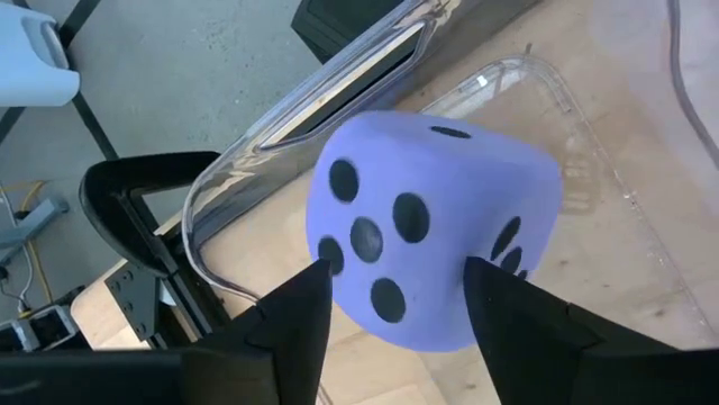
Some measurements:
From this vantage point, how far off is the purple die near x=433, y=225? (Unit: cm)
11.0 cm
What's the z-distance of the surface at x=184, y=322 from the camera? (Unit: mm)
283 mm
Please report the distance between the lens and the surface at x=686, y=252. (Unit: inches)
6.9 in
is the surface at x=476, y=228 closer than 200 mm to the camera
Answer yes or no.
yes
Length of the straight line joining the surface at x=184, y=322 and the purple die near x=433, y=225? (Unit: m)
0.251 m
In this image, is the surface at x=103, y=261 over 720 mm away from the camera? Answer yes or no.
yes
